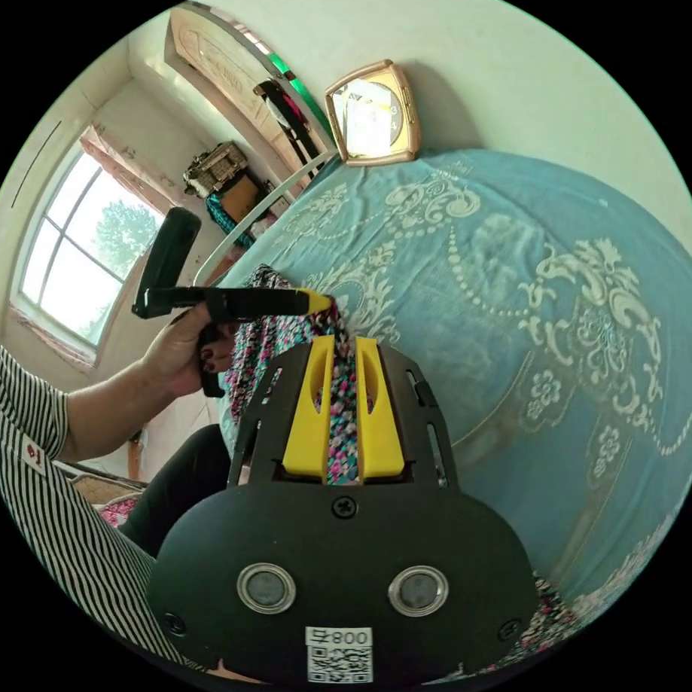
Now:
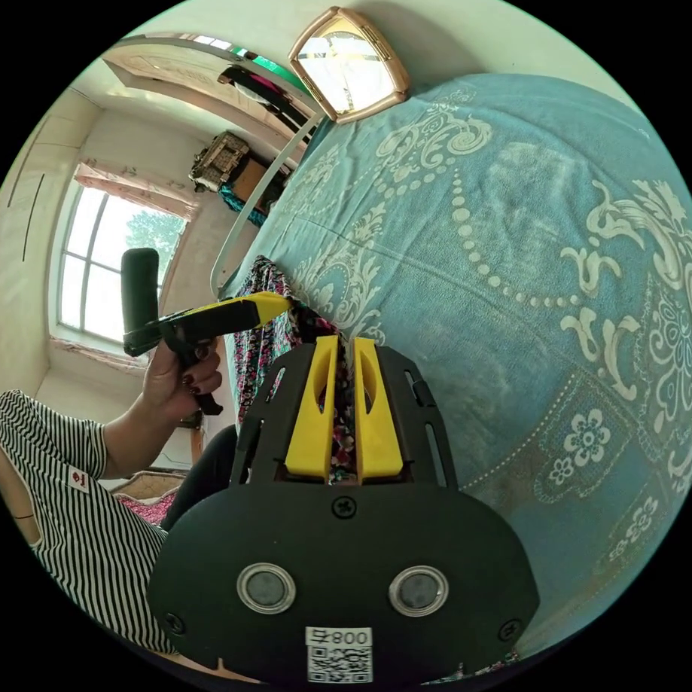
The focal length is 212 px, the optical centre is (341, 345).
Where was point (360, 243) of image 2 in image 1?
[373, 267]
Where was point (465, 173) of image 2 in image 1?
[458, 230]
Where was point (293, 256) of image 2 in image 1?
[300, 269]
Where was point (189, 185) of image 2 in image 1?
[179, 185]
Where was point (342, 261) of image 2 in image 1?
[357, 279]
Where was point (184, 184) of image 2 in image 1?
[175, 183]
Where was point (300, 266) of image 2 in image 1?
[310, 278]
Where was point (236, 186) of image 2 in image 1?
[224, 197]
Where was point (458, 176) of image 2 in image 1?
[453, 232]
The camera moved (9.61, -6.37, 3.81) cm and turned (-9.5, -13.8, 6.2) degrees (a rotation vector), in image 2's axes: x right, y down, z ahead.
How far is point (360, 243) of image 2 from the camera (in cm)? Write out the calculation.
Match in image 1: (373, 267)
Lens distortion: small
Without the rotation = (373, 267) rotated by (9.5, 13.8, -6.2) degrees = (421, 210)
Shift in x = 421 - 360 = 61 px
Pixels from centre = 421 - 341 = 80 px
Depth = (focal length * move right - pixels from centre * move ahead) / shift = (212 * 9.61 - 80 * 3.81) / 61 = (2037.32 - 304.8) / 61 = 1732.52 / 61 = 28.4 cm
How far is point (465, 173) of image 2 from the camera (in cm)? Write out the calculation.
Match in image 1: (458, 230)
Lens distortion: too large to triangulate
Depth ~ 17.5 cm
